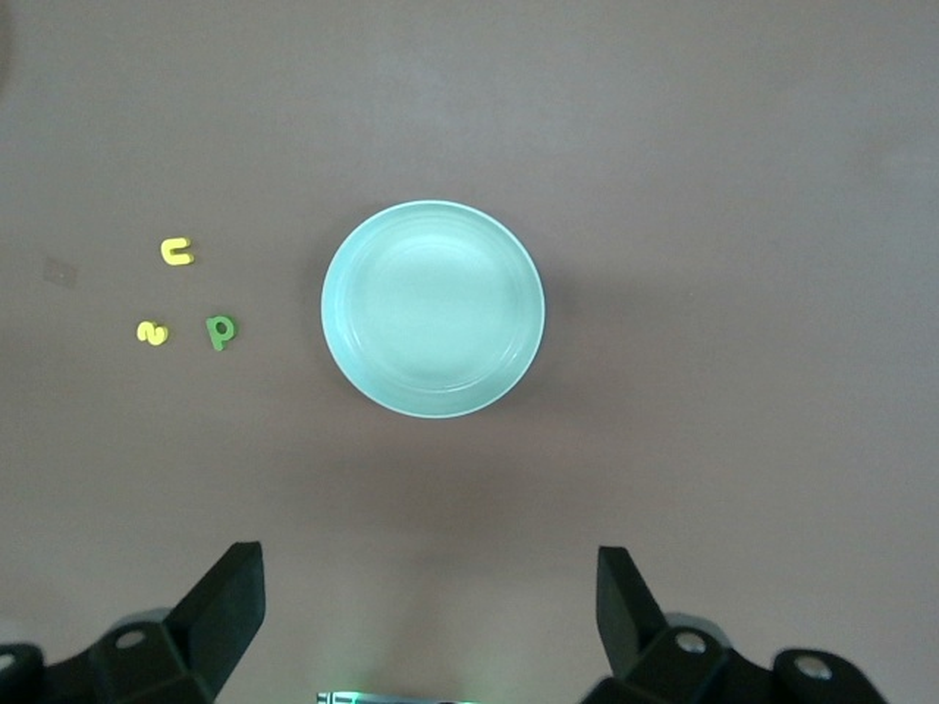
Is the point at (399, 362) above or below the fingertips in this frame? above
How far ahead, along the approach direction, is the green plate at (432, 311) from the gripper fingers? approx. 37.2 cm
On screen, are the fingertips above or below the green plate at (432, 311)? below
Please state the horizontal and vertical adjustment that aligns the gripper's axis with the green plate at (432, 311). left 2.4 cm / up 5.7 cm
